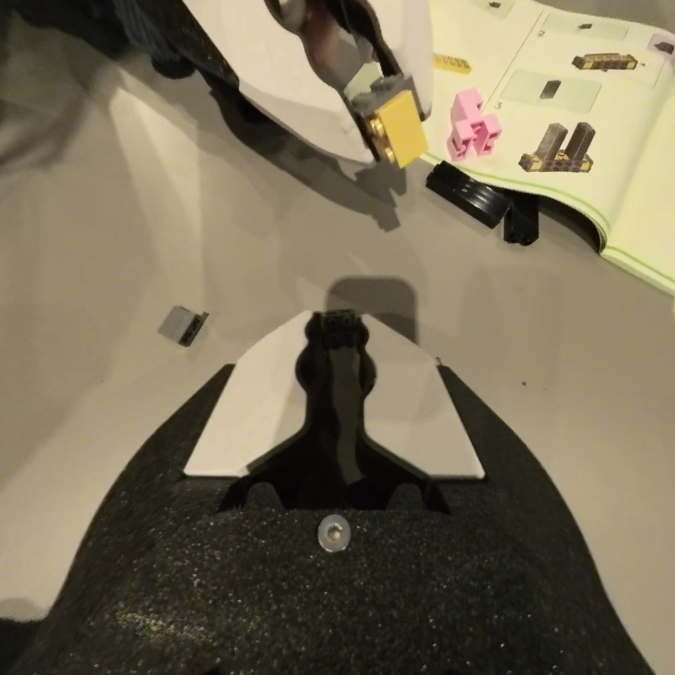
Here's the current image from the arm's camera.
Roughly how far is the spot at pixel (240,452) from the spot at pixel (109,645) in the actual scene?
33mm
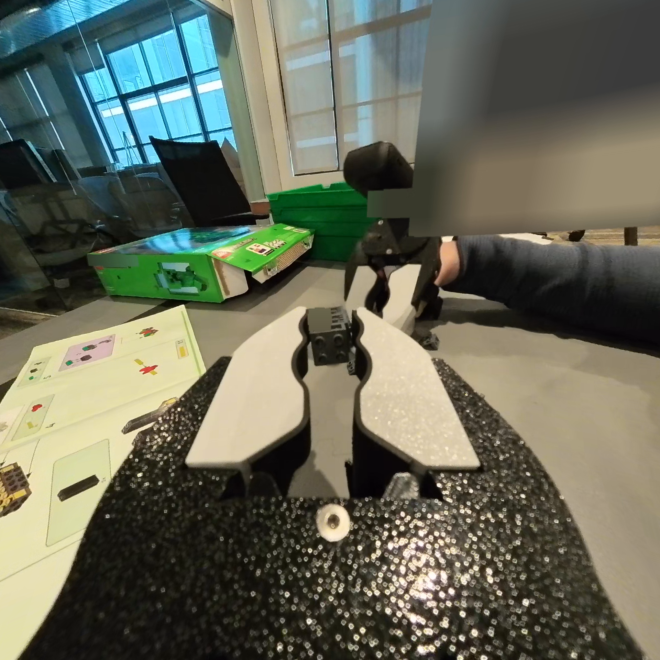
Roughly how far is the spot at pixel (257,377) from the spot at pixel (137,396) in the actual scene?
230mm
